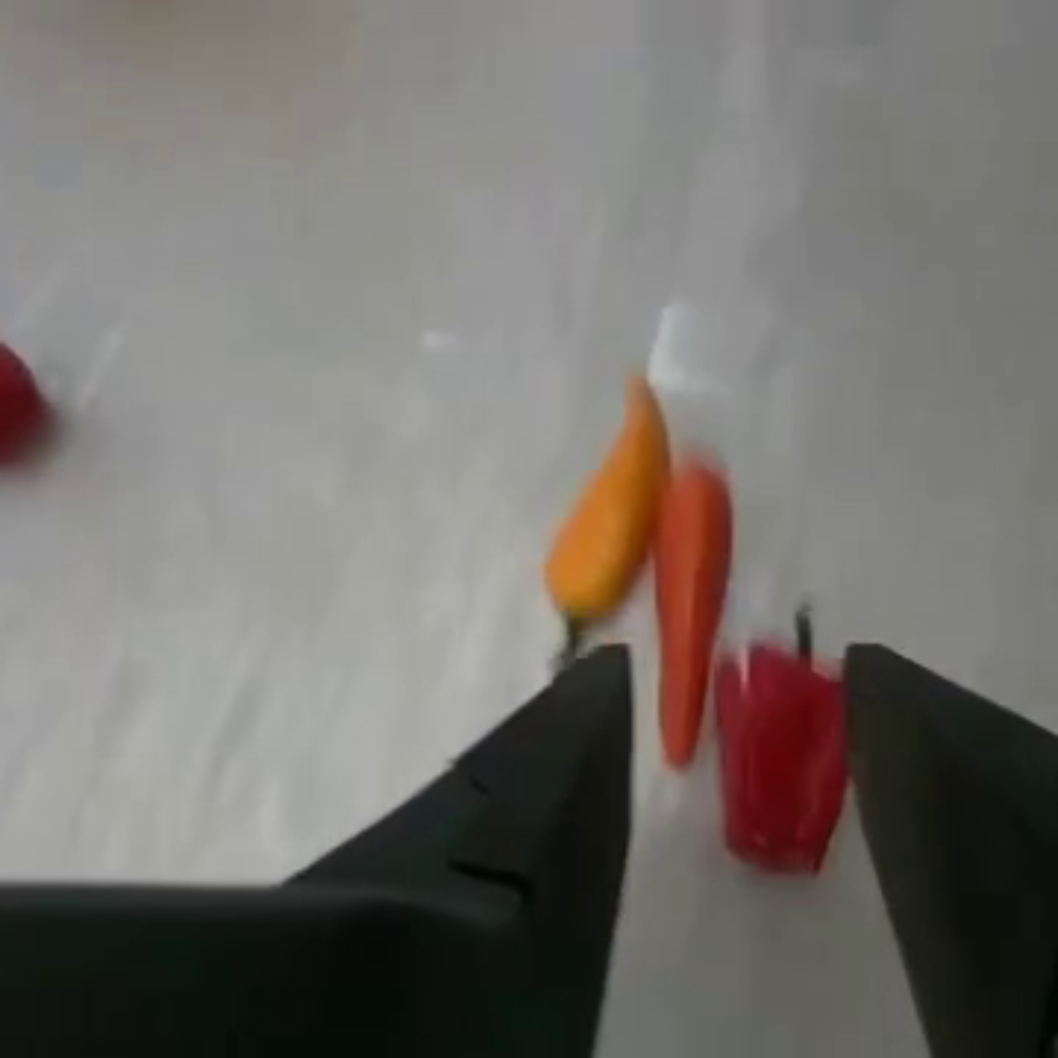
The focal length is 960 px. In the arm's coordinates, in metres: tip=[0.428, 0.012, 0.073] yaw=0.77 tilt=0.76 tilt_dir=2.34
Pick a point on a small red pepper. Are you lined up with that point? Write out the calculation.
Small red pepper: at (780, 753)
Going straight down, the gripper lands at: (716, 784)
Error right in the image ≈ 0.010 m
Error up in the image ≈ 0.004 m
Image right, in the arm's axes = (cos(yaw), sin(yaw)) = (cos(0.77), sin(0.77)) = (0.718, 0.696)
Image up, in the arm's axes = (-sin(yaw), cos(yaw)) = (-0.696, 0.718)
Move = error right × image right + error up × image up = 0.010 × (0.718, 0.696) + 0.004 × (-0.696, 0.718) = (0.004, 0.010) m
Target = tip + move = (0.428, 0.012) + (0.004, 0.010) = (0.432, 0.022) m
Length of the move = √(0.004² + 0.010²) = 0.011 m
Lined up (within 0.02 m)? 0.011 < 0.02, so yes
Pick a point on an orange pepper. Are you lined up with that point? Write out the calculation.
Orange pepper: at (692, 598)
Going straight down, the gripper lands at: (716, 784)
Error right in the image ≈ -0.004 m
Error up in the image ≈ 0.035 m
Image right, in the arm's axes = (cos(yaw), sin(yaw)) = (cos(0.77), sin(0.77)) = (0.718, 0.696)
Image up, in the arm's axes = (-sin(yaw), cos(yaw)) = (-0.696, 0.718)
Move = error right × image right + error up × image up = -0.004 × (0.718, 0.696) + 0.035 × (-0.696, 0.718) = (-0.027, 0.022) m
Target = tip + move = (0.428, 0.012) + (-0.027, 0.022) = (0.401, 0.034) m
Length of the move = √((-0.027)² + 0.022²) = 0.035 m
Lined up (within 0.02 m)? 0.035 ≥ 0.02, so no
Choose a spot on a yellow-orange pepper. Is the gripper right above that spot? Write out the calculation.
Yellow-orange pepper: at (609, 515)
Going straight down, the gripper lands at: (716, 784)
Error right in the image ≈ -0.019 m
Error up in the image ≈ 0.051 m
Image right, in the arm's axes = (cos(yaw), sin(yaw)) = (cos(0.77), sin(0.77)) = (0.718, 0.696)
Image up, in the arm's axes = (-sin(yaw), cos(yaw)) = (-0.696, 0.718)
Move = error right × image right + error up × image up = -0.019 × (0.718, 0.696) + 0.051 × (-0.696, 0.718) = (-0.049, 0.023) m
Target = tip + move = (0.428, 0.012) + (-0.049, 0.023) = (0.379, 0.035) m
Length of the move = √((-0.049)² + 0.023²) = 0.054 m
Lined up (within 0.02 m)? 0.054 ≥ 0.02, so no
